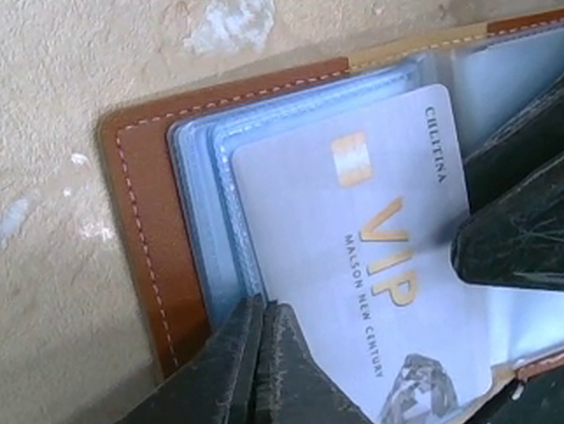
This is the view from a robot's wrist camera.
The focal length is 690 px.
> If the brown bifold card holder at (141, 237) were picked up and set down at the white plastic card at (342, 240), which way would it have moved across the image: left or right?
right
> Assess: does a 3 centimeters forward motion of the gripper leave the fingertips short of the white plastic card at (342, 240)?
nope
